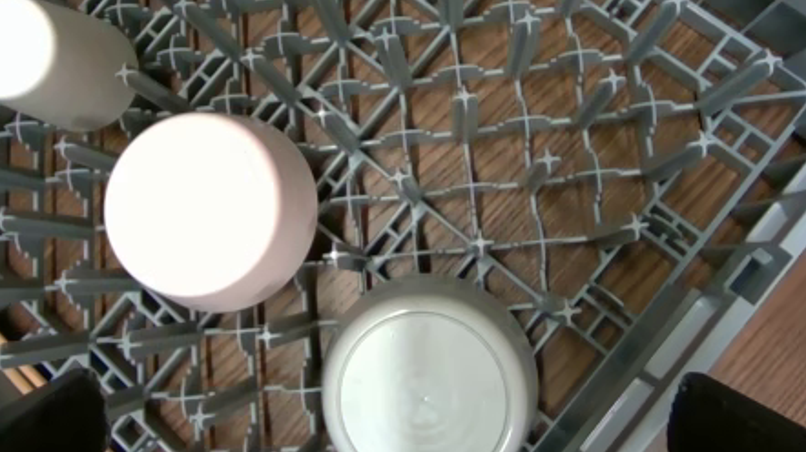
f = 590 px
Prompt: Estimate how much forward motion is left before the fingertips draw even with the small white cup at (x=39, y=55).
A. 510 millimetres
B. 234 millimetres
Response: B

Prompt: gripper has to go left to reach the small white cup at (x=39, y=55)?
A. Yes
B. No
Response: A

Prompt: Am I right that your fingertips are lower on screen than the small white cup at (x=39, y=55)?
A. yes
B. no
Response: A

